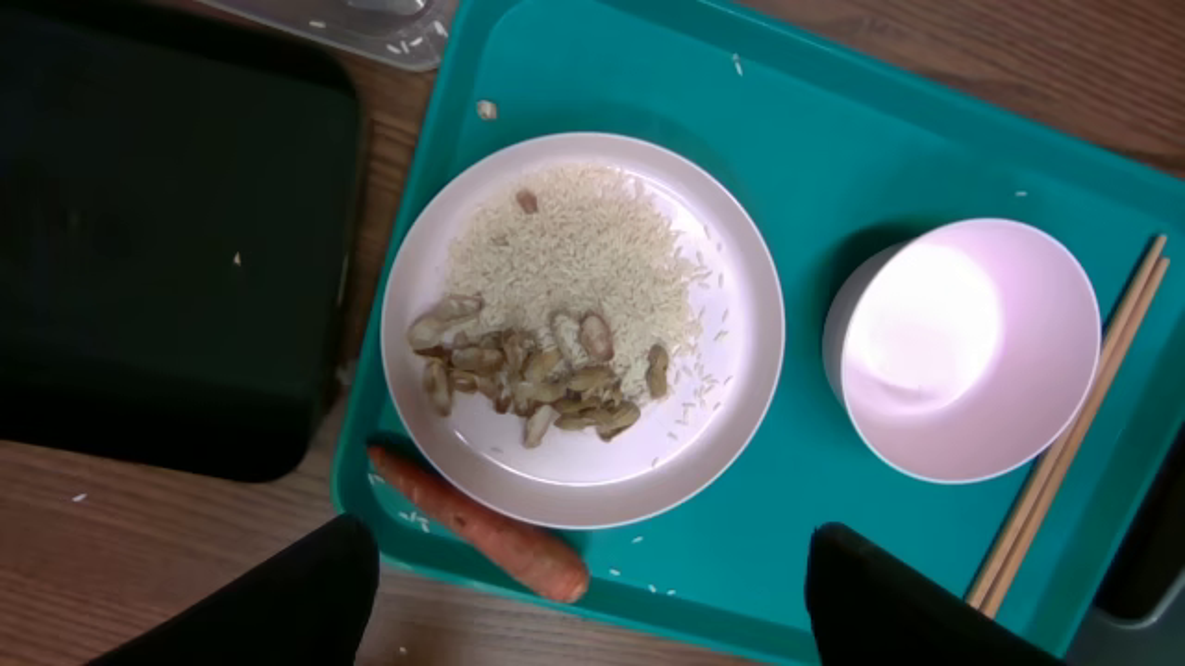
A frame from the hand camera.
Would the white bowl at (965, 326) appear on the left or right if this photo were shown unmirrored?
Right

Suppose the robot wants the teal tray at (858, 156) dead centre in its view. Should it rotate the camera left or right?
Right

